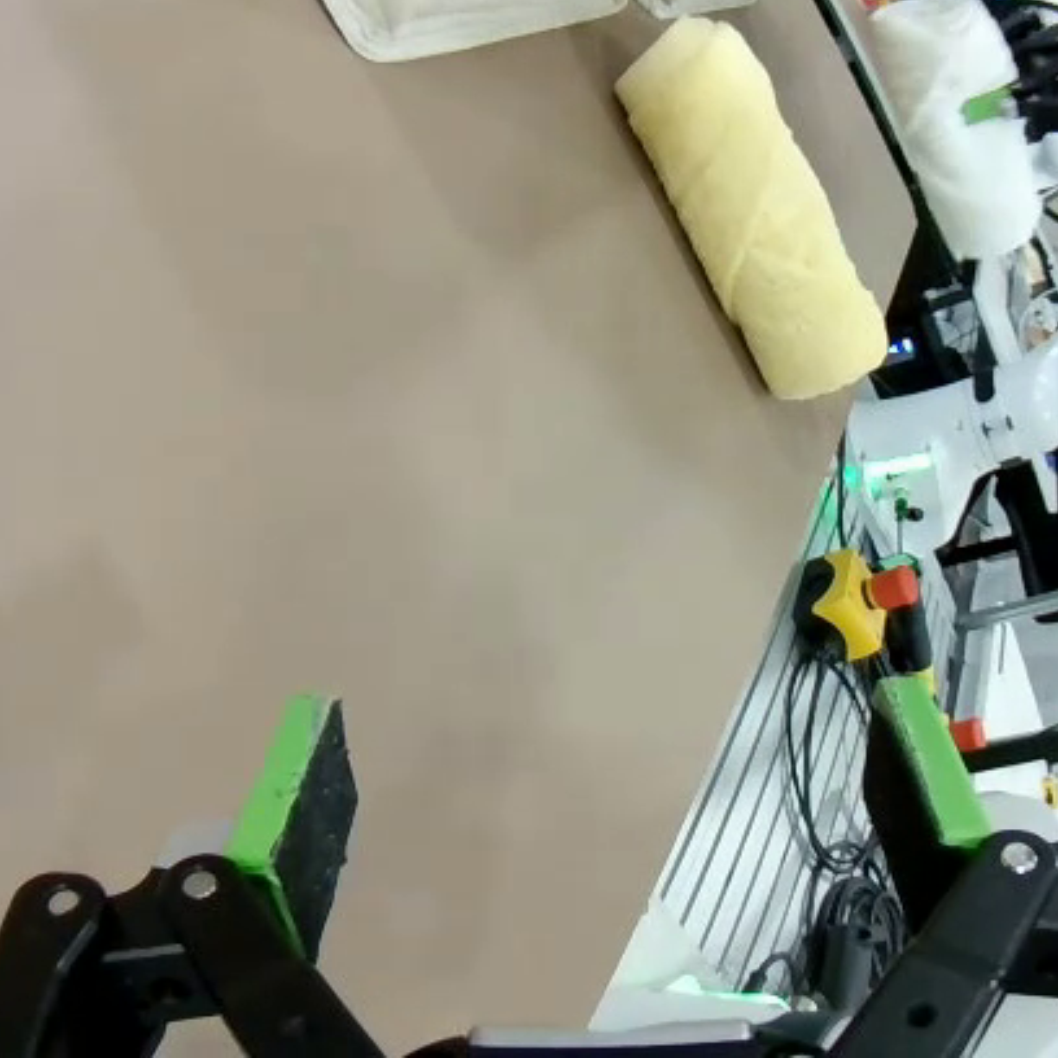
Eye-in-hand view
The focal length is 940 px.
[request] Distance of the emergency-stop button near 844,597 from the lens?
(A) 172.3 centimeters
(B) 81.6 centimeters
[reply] (B) 81.6 centimeters
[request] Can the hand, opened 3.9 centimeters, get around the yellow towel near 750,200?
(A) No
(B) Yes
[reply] (A) No
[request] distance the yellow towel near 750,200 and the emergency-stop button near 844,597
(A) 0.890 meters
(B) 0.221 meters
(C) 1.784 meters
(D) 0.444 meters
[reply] (D) 0.444 meters
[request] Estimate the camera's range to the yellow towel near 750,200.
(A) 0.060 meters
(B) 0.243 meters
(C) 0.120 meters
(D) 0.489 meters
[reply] (D) 0.489 meters
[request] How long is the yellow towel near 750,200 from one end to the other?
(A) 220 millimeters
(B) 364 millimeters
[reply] (A) 220 millimeters
